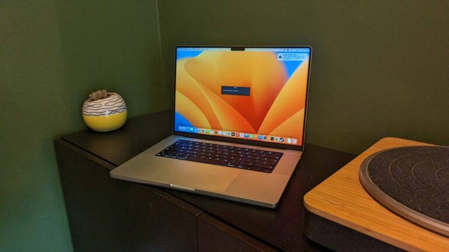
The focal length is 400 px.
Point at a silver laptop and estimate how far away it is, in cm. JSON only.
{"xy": [231, 125], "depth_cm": 97.8}
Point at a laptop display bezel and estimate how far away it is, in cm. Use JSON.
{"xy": [245, 140], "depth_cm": 96.0}
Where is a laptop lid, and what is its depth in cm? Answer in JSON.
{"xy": [243, 94], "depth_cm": 96.3}
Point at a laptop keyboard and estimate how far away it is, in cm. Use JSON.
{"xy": [223, 155], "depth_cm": 89.7}
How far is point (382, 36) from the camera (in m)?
0.857
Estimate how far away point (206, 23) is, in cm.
115.2
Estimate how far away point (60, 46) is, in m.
1.067
